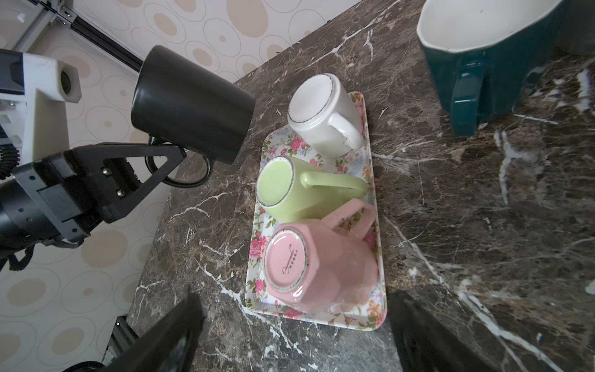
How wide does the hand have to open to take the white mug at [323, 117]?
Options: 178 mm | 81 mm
81 mm
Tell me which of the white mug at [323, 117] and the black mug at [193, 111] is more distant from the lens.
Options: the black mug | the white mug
the white mug
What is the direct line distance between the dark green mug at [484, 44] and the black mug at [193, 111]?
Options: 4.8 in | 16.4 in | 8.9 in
8.9 in
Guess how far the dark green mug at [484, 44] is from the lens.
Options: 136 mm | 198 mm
136 mm
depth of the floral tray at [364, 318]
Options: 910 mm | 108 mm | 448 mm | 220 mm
220 mm
